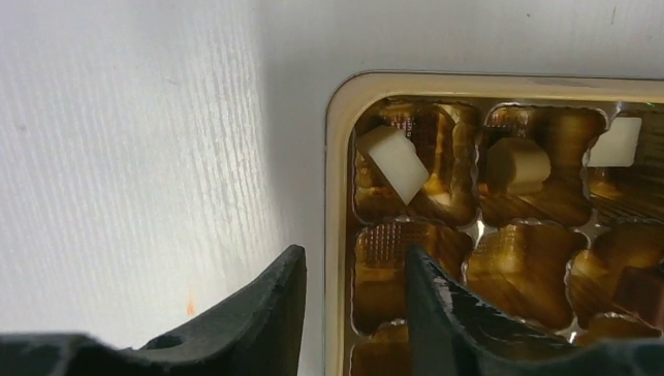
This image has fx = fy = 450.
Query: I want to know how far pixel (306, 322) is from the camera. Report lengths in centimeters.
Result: It's about 22.0 centimeters away.
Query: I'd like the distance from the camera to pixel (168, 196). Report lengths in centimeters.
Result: I'd estimate 19.4 centimeters.
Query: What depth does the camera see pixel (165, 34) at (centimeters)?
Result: It's roughly 17.3 centimeters from the lens.
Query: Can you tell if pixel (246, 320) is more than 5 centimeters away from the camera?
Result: yes
